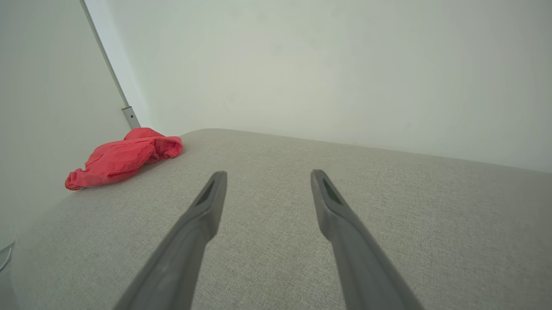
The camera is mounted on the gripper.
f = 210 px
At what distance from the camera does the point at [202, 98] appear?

818 mm.

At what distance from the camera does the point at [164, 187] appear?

362 mm.

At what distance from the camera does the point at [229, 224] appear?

266 mm.

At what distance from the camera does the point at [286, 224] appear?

253 mm.

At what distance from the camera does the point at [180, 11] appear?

678 mm.

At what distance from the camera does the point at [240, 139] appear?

517 mm.

